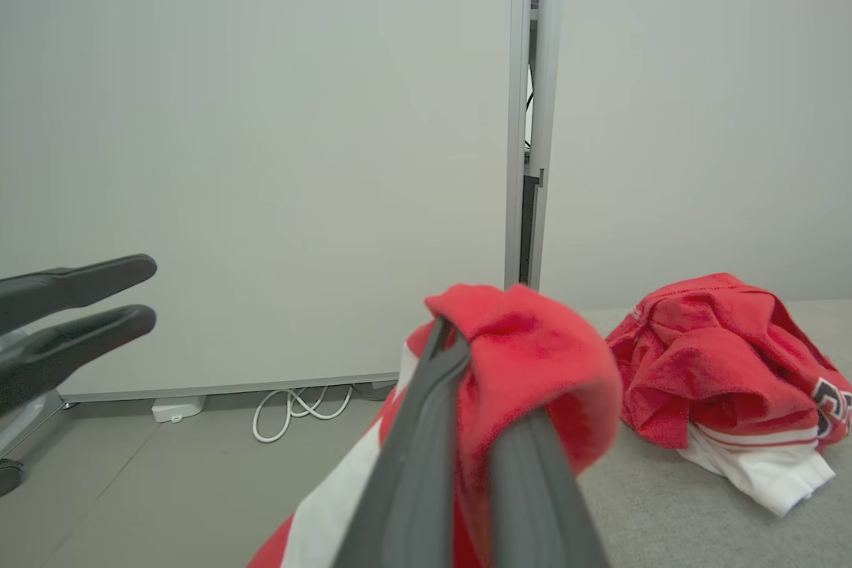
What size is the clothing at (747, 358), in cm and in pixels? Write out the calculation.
Physical size ≈ 13.0 cm
Edge pixels: (690, 459), (780, 301)
Size in pixels = √((780 - 690)² + (459 - 301)²) = 182 px
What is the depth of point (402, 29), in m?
0.58
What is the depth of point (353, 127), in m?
0.63
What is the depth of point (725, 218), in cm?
76.6
